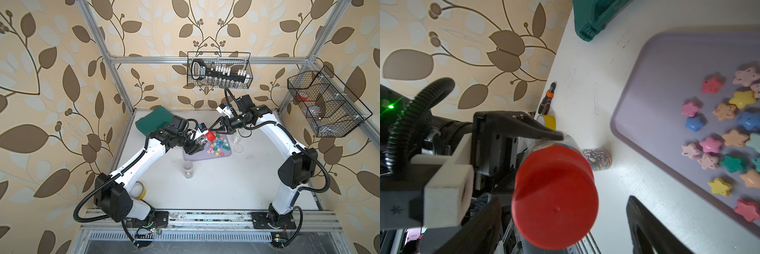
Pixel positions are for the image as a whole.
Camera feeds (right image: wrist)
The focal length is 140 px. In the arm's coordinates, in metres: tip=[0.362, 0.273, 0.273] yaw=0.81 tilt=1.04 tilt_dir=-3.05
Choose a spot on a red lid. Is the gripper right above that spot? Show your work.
Red lid: pixel (554, 199)
Going straight down, the gripper lands at: (566, 204)
Gap right in the image ~ -0.005 m
Gap up in the image ~ 0.004 m
Image right, in the arm's axes = (cos(yaw), sin(yaw)) = (cos(0.81), sin(0.81)) = (0.689, 0.724)
Image up, in the arm's axes = (-sin(yaw), cos(yaw)) = (-0.724, 0.689)
Move = gap right * image right + gap up * image up = -0.005 * (0.689, 0.724) + 0.004 * (-0.724, 0.689) = (-0.006, -0.001) m
Goal = tip + move = (0.362, 0.273) + (-0.006, -0.001) = (0.356, 0.272) m
Distance to move = sqrt((-0.006)**2 + (-0.001)**2) = 0.006 m
Lined up (within 0.02 m)? 0.006 < 0.02, so yes
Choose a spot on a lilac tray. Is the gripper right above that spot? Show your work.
Lilac tray: pixel (651, 87)
Going straight down, the gripper lands at: (566, 204)
Gap right in the image ~ -0.028 m (measured parallel to the ground, though from here the point appears right of the landing spot)
Gap up in the image ~ 0.149 m
Image right, in the arm's axes = (cos(yaw), sin(yaw)) = (cos(0.81), sin(0.81)) = (0.689, 0.724)
Image up, in the arm's axes = (-sin(yaw), cos(yaw)) = (-0.724, 0.689)
Move = gap right * image right + gap up * image up = -0.028 * (0.689, 0.724) + 0.149 * (-0.724, 0.689) = (-0.127, 0.082) m
Goal = tip + move = (0.362, 0.273) + (-0.127, 0.082) = (0.235, 0.355) m
Distance to move = sqrt((-0.127)**2 + 0.082**2) = 0.151 m
Lined up (within 0.02 m)? 0.151 >= 0.02, so no
